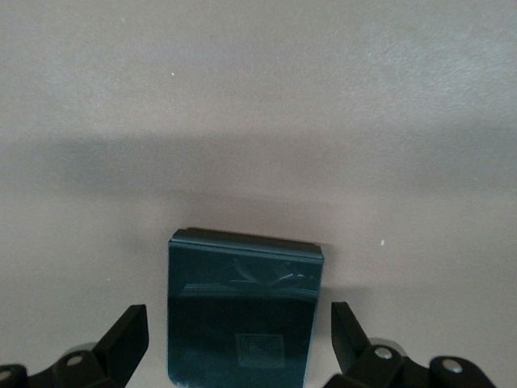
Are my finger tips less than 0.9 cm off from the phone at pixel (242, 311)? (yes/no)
no

